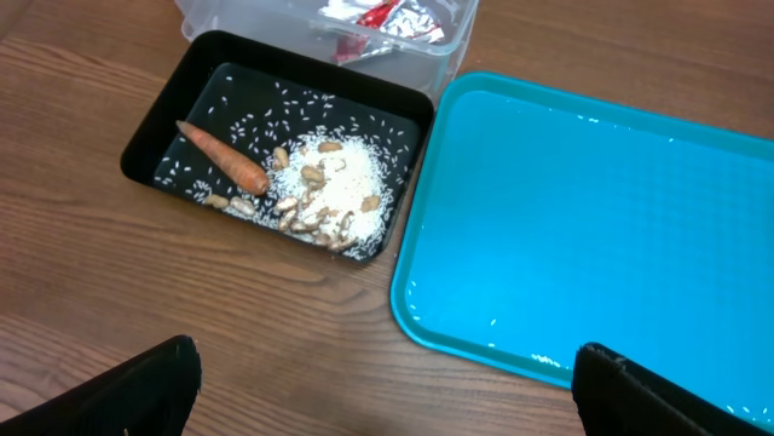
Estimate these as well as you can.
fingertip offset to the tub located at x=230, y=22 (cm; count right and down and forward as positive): (-17.2, -7.8, 40.3)
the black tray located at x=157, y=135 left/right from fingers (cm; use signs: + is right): -23.8
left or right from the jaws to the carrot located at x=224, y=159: left
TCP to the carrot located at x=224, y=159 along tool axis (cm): 31.2
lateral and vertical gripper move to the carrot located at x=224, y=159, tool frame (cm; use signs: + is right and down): (-16.6, 4.8)
